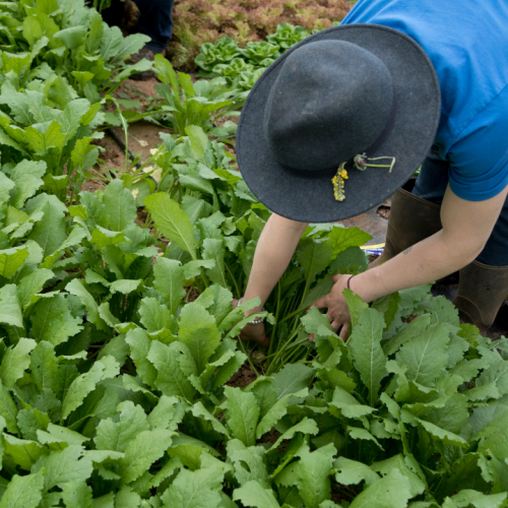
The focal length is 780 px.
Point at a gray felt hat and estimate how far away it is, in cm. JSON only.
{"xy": [338, 122], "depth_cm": 123.2}
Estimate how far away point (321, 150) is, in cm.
126.2
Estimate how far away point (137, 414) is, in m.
1.47
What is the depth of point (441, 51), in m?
1.32
